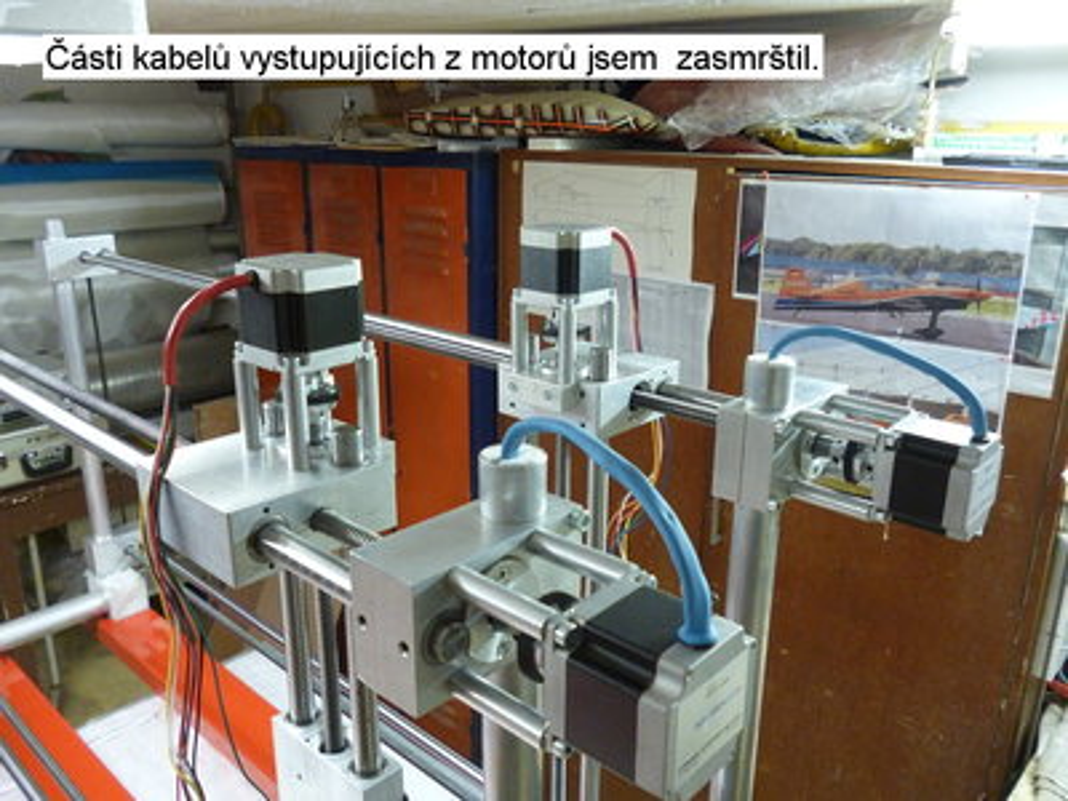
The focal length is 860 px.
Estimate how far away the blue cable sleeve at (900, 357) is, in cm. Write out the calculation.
Edges: (775, 341), (988, 429)
True size ≈ 13.6 cm
Apparent size = √((988 - 775)² + (429 - 341)²) = 230 px
Depth = focal length × true size / apparent size = 860 × 13.6 / 230 = 50.9 cm
